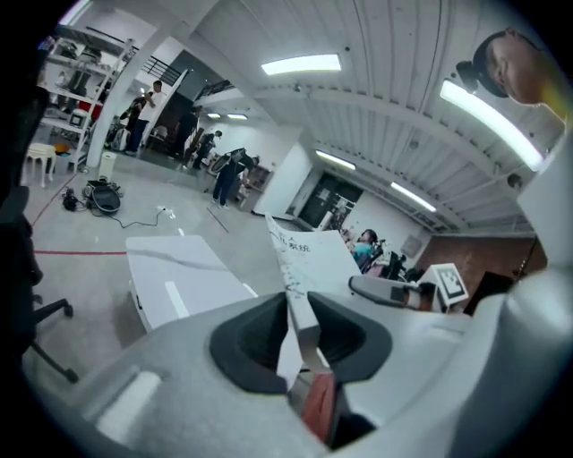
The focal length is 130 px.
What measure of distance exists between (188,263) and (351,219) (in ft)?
14.95

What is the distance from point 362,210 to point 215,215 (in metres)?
4.25

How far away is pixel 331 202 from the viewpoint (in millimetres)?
4503

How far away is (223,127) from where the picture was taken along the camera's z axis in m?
4.34

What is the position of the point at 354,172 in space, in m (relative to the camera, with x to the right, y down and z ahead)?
(1.960, -1.776, 3.955)

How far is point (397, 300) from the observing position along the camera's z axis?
13.1cm

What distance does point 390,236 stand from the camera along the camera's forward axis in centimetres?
390.3

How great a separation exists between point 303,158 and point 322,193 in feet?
4.50

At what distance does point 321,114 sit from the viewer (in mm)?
2396

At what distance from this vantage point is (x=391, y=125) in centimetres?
161.6

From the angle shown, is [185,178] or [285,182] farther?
[285,182]

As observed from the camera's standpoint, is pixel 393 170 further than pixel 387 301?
Yes

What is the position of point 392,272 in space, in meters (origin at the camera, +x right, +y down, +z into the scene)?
(2.393, 1.095, 2.771)

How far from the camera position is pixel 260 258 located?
6.278 feet

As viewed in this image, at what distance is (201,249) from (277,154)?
11.157 feet

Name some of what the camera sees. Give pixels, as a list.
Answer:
- book [309,255]

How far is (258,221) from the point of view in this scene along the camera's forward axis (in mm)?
3335

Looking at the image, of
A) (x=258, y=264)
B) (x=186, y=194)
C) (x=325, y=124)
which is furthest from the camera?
(x=325, y=124)
